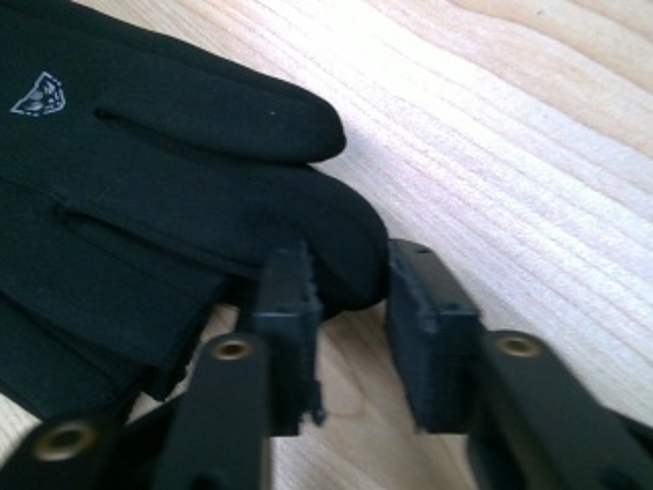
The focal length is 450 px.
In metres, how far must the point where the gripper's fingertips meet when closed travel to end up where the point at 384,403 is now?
0.035

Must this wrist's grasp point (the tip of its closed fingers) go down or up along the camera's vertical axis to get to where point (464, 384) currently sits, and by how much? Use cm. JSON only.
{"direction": "down", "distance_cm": 1.7}

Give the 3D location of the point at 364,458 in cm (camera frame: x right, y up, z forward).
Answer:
(0.9, -5.3, 11.0)

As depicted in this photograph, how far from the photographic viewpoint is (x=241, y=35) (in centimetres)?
14.7

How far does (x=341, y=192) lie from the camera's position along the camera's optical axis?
104 mm

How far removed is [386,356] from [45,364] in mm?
82

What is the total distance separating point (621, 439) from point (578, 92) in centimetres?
10.7

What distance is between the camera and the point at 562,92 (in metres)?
0.128

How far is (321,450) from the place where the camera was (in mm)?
112

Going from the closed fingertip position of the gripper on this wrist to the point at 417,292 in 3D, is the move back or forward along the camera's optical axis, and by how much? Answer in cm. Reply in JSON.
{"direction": "back", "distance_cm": 3.3}

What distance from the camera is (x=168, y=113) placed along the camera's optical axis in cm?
11.8

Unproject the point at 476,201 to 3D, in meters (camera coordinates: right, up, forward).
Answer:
(0.041, 0.012, 0.123)

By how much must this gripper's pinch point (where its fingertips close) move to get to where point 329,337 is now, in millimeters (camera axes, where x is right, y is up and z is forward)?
(-4, -18, 4)

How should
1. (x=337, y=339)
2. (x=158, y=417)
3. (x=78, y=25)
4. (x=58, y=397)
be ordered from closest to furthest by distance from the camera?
(x=158, y=417), (x=58, y=397), (x=337, y=339), (x=78, y=25)

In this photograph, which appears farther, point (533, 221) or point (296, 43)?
point (296, 43)

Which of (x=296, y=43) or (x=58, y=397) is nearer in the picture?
(x=58, y=397)

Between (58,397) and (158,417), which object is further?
(58,397)

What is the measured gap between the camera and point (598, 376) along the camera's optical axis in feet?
0.358

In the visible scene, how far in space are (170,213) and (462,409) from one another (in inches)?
3.14

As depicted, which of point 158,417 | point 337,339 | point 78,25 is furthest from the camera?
point 78,25

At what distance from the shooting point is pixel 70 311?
0.337ft

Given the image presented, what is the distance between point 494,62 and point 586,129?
0.106 feet

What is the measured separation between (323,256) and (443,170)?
49 millimetres

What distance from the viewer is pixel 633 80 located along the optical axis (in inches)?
4.97

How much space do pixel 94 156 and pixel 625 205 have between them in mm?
144

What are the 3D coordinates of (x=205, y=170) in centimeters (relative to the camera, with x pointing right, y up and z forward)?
(-3.2, 1.9, 11.5)

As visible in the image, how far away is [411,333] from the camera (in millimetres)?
80
